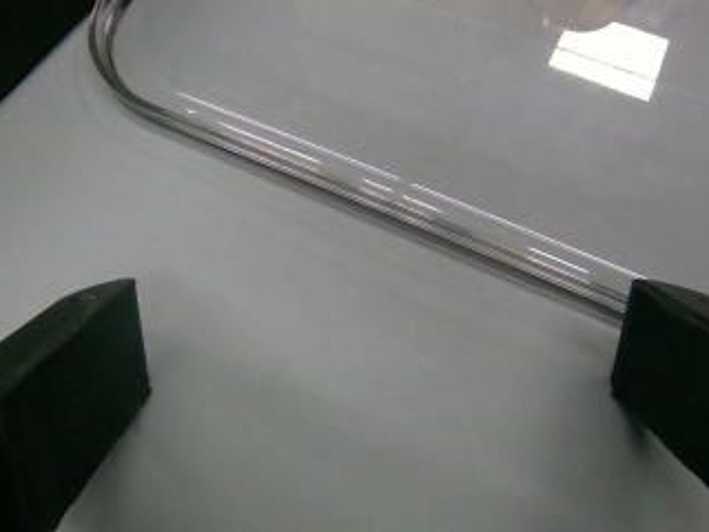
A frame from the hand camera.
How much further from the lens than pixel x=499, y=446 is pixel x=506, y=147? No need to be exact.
0.04 meters

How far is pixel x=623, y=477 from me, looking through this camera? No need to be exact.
0.13 meters

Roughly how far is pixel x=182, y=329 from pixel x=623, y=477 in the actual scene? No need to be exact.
0.13 meters

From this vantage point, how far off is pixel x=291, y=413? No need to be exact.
0.13 meters

